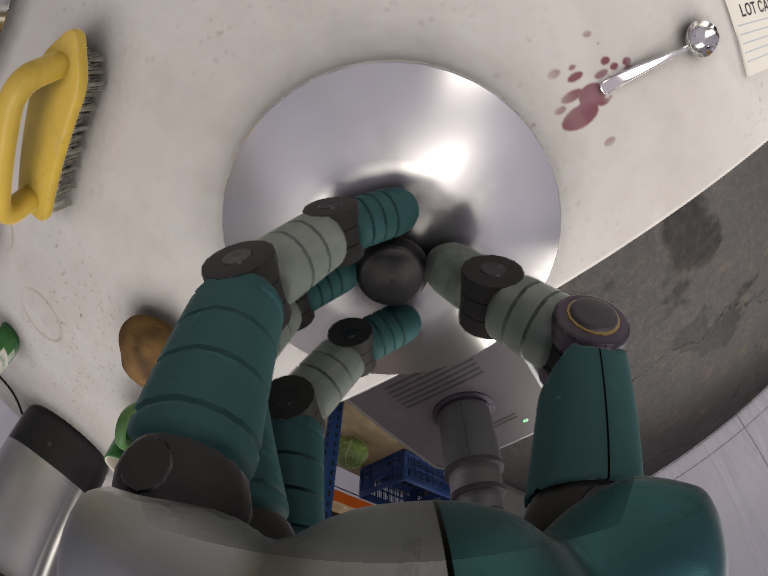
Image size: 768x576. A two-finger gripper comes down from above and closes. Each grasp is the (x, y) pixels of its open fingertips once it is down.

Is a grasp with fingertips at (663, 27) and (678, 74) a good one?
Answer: Yes

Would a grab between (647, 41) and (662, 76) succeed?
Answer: Yes

